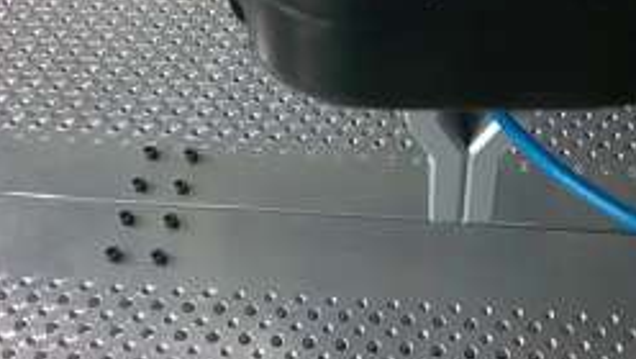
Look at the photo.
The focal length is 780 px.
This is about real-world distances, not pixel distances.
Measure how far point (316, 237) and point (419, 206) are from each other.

As the crow flies, point (316, 237) to point (419, 206) is 7.6 cm.

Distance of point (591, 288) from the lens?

The distance between the camera and point (591, 288) comes out to 49.3 cm.

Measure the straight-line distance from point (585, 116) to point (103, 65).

As the crow flies, point (585, 116) to point (103, 65) is 39.2 cm.

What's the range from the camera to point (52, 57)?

The depth of point (52, 57) is 67.0 cm.

